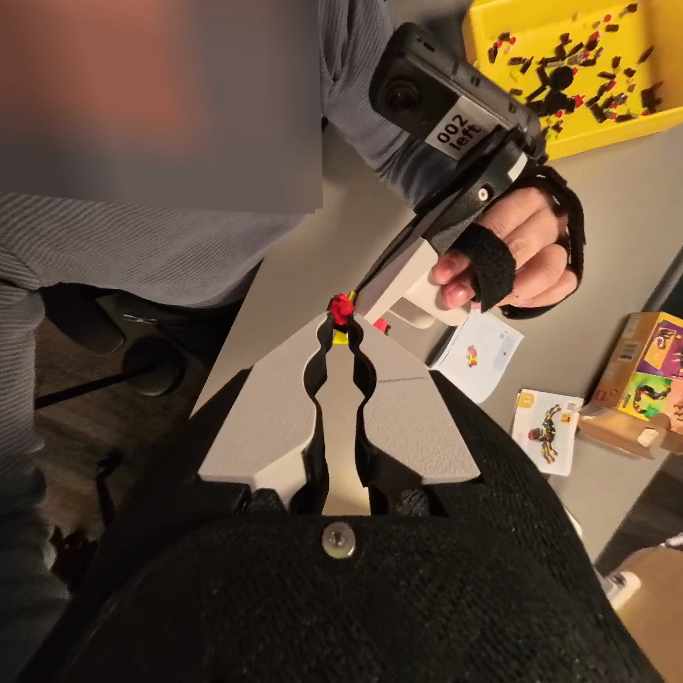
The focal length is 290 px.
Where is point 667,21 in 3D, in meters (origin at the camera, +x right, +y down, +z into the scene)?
(0.449, -0.439, 0.394)

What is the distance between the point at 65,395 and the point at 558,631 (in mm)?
1110

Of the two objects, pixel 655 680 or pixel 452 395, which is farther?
pixel 452 395

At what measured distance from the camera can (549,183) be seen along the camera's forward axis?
16.8 centimetres

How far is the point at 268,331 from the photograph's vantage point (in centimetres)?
47.2

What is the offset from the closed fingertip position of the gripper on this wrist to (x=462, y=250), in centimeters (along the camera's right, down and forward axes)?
(6.4, -3.5, -0.1)

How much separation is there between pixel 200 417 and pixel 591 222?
601mm

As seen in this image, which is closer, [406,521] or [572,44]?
[406,521]

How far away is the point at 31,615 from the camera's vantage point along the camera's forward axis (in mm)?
146

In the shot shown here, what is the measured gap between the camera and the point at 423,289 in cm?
16.4

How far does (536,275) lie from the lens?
0.171 metres

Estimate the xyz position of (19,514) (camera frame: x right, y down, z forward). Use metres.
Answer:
(-0.218, 0.117, 0.194)

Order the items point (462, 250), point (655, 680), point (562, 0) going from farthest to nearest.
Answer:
point (562, 0)
point (462, 250)
point (655, 680)

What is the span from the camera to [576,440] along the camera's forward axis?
48.8cm

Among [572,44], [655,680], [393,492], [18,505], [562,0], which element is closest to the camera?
[655,680]

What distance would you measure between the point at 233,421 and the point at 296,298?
40.0 cm

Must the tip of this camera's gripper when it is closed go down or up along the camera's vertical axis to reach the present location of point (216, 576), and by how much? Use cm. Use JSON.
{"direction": "down", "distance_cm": 5.1}

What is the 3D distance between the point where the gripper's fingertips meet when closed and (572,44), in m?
0.594

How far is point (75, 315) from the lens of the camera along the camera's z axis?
56.6 cm

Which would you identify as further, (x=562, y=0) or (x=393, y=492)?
(x=562, y=0)

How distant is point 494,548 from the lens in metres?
0.049

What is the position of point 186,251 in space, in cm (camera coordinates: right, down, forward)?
(-16.4, -9.5, 30.3)

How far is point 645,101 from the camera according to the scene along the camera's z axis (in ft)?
1.381

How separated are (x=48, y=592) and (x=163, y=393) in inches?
46.47

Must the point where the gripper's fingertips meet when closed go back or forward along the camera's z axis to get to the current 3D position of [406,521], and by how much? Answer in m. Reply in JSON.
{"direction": "back", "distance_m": 0.101}

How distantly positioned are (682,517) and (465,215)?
202.6cm

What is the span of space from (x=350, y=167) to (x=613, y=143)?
1.290ft
